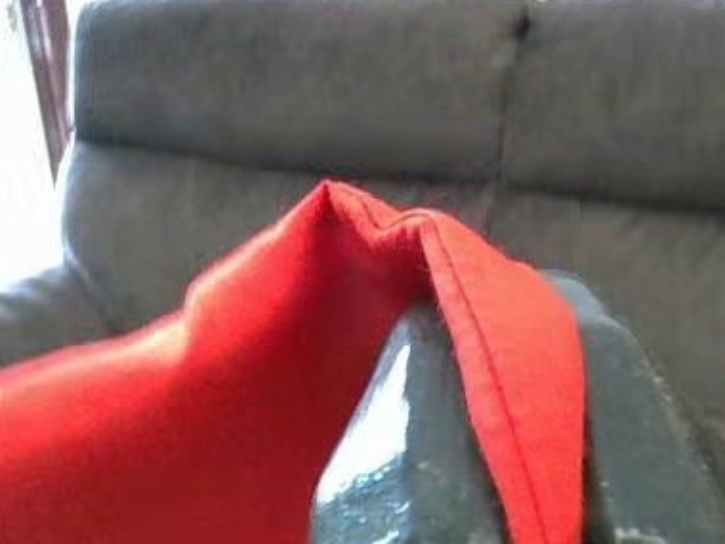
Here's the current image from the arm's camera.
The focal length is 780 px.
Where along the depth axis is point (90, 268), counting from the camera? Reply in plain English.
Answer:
Around 1040 millimeters.
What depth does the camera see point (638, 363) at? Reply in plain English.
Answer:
The camera is 65 millimeters from point (638, 363).
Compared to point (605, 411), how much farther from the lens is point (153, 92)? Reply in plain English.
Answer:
918 millimeters behind.
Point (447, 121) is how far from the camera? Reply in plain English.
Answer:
Estimated at 829 millimeters.
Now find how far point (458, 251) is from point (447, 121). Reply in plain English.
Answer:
roughly 777 millimeters
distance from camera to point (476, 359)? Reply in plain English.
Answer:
That's 62 millimeters.
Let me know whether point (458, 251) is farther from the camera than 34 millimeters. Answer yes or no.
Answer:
Yes.
